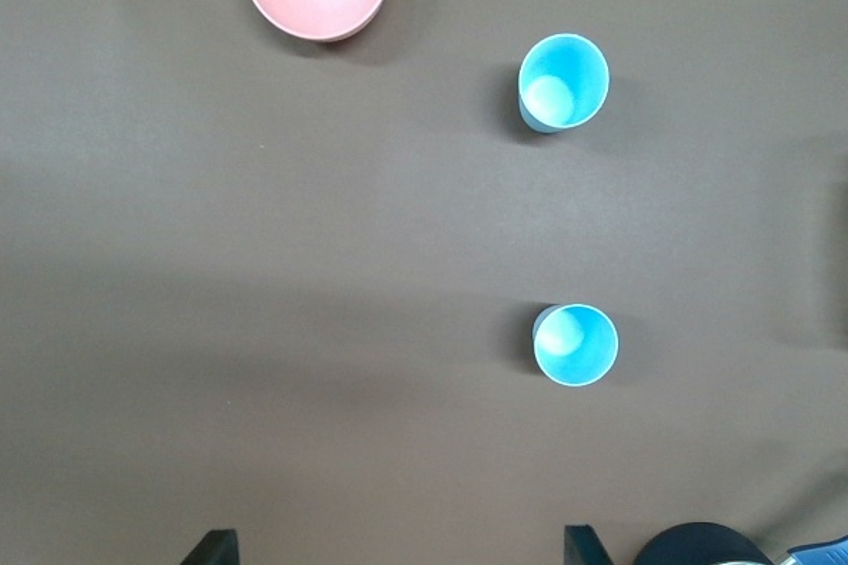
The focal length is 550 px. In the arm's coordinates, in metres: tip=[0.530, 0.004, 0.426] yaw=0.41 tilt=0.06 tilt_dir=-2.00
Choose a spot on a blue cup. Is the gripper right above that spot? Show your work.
Blue cup: at (574, 337)
Going straight down, the gripper lands at: (445, 325)
Error right in the image ≈ 0.135 m
Error up in the image ≈ -0.012 m
Image right, in the arm's axes = (cos(yaw), sin(yaw)) = (cos(0.41), sin(0.41)) = (0.917, 0.399)
Image up, in the arm's axes = (-sin(yaw), cos(yaw)) = (-0.399, 0.917)
Move = error right · image right + error up · image up = 0.135 · (0.917, 0.399) + (-0.012) · (-0.399, 0.917) = (0.129, 0.043) m
Target = tip + move = (0.530, 0.004) + (0.129, 0.043) = (0.659, 0.047) m
Length of the move = √(0.129² + 0.043²) = 0.136 m
Lined up (within 0.02 m)? 0.136 ≥ 0.02, so no
